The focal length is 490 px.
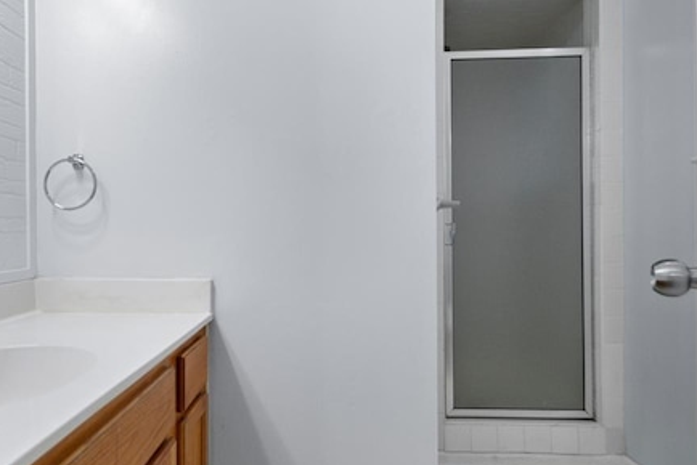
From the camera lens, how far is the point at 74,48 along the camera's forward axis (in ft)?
4.85

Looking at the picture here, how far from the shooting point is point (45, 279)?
1451 mm

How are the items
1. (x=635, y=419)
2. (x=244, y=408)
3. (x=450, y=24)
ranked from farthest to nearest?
(x=450, y=24) > (x=635, y=419) > (x=244, y=408)

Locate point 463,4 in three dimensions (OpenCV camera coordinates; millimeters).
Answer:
(566, -1158, 2610)

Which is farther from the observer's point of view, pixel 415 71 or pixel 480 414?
pixel 480 414

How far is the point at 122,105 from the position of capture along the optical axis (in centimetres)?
148

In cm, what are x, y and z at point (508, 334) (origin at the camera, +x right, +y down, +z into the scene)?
(75, 49, 247)

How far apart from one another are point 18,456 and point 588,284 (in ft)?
7.90

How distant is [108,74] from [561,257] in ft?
6.88

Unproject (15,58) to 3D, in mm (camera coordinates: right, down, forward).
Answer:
(-994, -520, 1375)

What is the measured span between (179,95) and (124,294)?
642 millimetres

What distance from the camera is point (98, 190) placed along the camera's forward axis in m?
1.48

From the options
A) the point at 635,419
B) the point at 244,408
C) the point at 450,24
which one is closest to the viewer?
the point at 244,408

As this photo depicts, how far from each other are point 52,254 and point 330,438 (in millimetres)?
1047

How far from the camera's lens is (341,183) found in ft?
5.01

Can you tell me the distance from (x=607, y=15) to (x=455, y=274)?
1.33 metres

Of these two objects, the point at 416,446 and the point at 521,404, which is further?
the point at 521,404

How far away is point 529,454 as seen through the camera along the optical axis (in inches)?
91.3

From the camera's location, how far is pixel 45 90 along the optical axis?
4.82 feet

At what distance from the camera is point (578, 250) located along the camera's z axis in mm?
2455

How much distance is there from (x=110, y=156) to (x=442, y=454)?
1.89 m

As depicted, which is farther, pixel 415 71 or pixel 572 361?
pixel 572 361

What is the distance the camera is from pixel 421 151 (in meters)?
1.54
